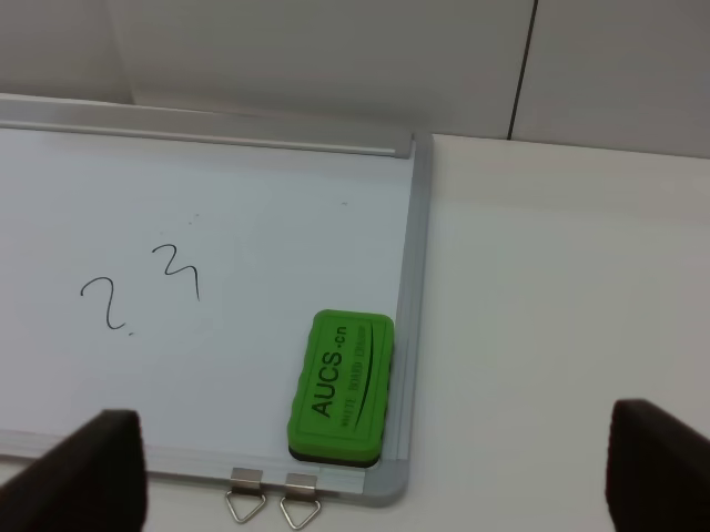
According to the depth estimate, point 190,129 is 67.3 cm from the camera.
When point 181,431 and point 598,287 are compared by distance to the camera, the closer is point 181,431.
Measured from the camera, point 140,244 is 55.8 cm away.
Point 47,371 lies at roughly 47.0 cm from the camera.
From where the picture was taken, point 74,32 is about 67.3 cm away.
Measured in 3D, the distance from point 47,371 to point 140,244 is 13.2 cm.
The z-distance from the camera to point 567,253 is 56.4 cm.
